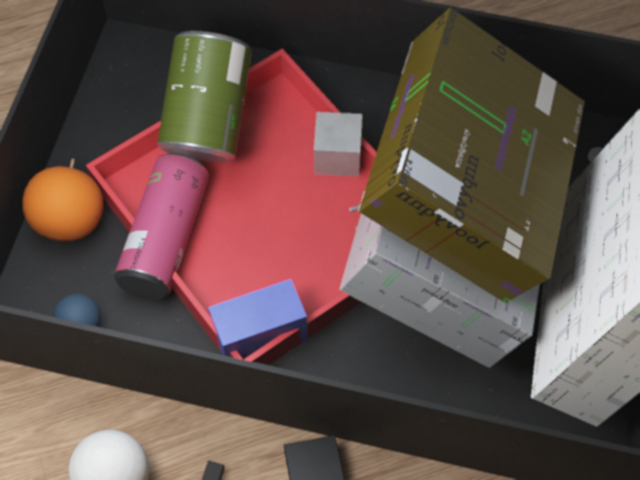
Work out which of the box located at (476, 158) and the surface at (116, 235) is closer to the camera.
box located at (476, 158)
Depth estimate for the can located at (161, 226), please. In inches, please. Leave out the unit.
43.9
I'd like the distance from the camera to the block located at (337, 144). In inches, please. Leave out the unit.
45.9
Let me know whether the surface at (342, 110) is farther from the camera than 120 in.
no
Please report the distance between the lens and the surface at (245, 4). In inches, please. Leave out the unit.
48.1
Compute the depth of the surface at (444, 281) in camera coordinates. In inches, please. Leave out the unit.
39.4
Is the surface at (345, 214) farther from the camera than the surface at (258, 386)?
yes
